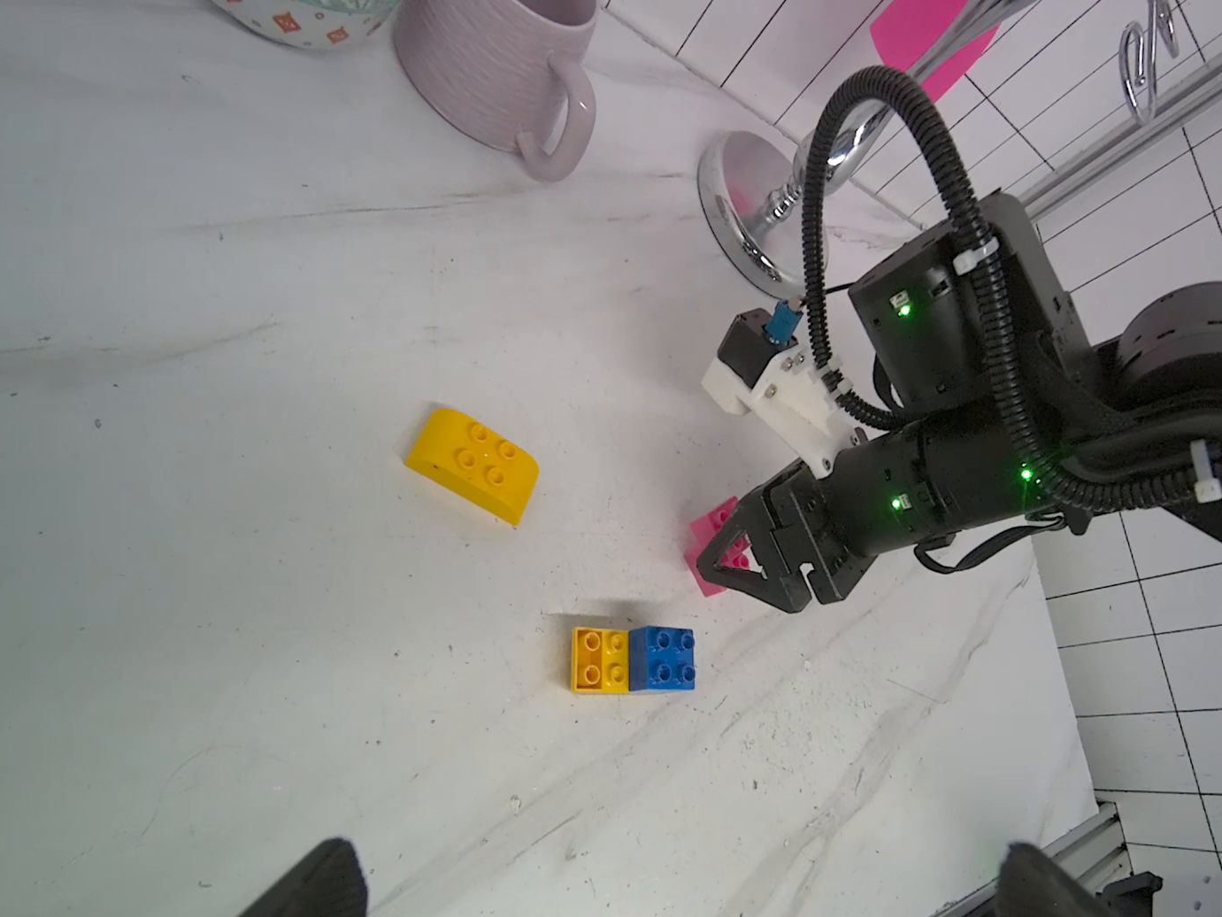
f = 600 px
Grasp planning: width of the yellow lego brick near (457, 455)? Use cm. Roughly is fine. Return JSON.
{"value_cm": 4}
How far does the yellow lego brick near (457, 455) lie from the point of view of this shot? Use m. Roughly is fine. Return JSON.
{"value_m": 0.30}
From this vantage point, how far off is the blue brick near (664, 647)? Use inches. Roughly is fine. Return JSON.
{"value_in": 13}
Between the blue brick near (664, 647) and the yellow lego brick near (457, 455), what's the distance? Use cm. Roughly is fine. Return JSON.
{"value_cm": 14}
